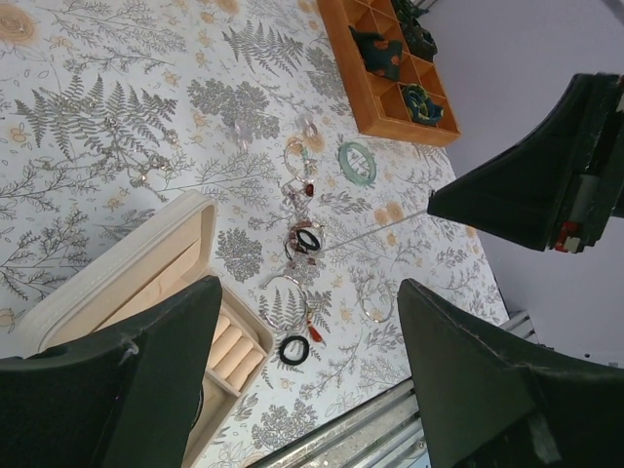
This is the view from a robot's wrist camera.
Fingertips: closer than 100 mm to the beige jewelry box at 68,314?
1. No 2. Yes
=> 1.
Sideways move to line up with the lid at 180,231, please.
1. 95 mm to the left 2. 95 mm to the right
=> 1.
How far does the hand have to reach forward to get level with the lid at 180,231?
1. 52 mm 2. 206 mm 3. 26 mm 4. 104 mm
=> 4.
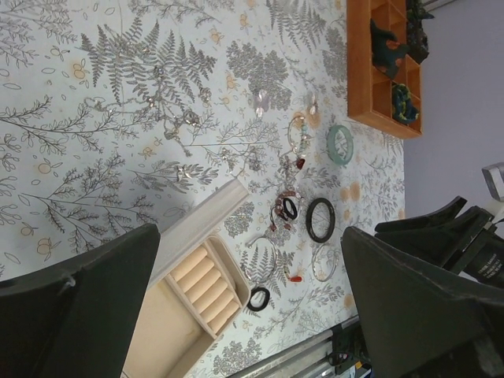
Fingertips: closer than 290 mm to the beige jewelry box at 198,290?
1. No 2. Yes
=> 2.
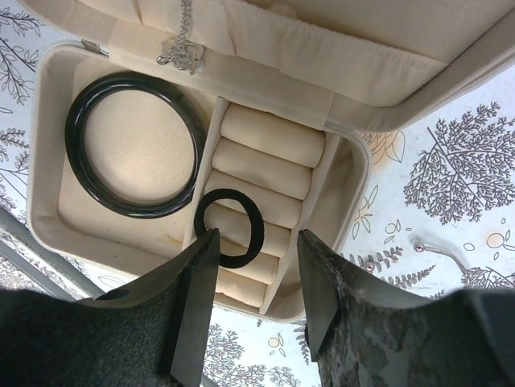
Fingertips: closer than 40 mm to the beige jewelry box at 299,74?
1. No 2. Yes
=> 1.
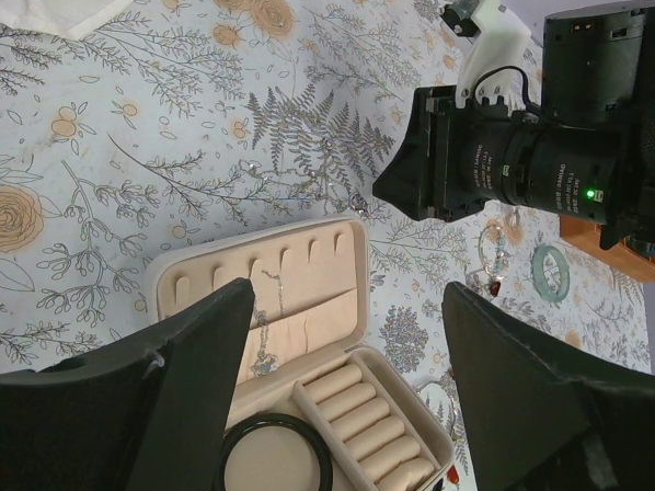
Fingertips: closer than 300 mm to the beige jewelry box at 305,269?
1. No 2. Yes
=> 2.
